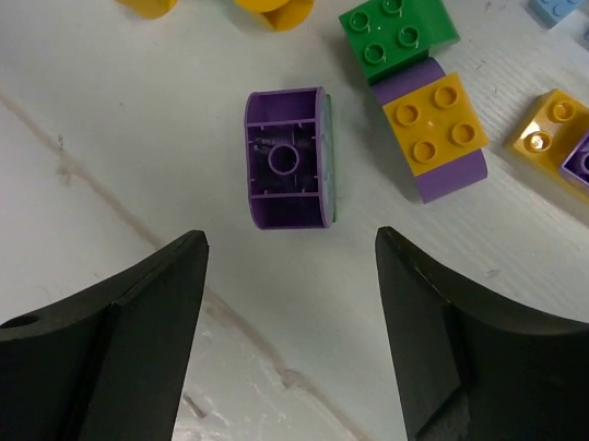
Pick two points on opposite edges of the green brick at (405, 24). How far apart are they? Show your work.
Physical size ~ 4.5 cm
Edges: (354, 50), (444, 6)
Size in pixels = sqrt((444 - 354)**2 + (50 - 6)**2) = 100 px
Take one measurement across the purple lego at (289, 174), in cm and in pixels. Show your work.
Physical size ~ 6.2 cm
Edges: (286, 91), (292, 228)
Size in pixels = sqrt((292 - 286)**2 + (228 - 91)**2) = 137 px
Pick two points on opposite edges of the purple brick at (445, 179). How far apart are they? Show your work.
Physical size ~ 3.1 cm
Edges: (418, 191), (485, 162)
Size in pixels = sqrt((485 - 418)**2 + (191 - 162)**2) = 73 px
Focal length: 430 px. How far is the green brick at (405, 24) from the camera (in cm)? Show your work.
Distance from the camera = focal length * physical size / size in pixels = 430 * 4.5 / 100 = 19.4 cm
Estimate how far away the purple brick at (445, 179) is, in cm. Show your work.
Distance from the camera = focal length * physical size / size in pixels = 430 * 3.1 / 73 = 18.3 cm
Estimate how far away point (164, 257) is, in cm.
11.4
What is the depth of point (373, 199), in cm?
22.2
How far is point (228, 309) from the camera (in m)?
0.24
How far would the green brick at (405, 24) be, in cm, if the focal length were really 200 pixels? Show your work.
Distance from the camera = focal length * physical size / size in pixels = 200 * 4.5 / 100 = 9.0 cm
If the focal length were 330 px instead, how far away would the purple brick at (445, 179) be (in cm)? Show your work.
Distance from the camera = focal length * physical size / size in pixels = 330 * 3.1 / 73 = 14.0 cm
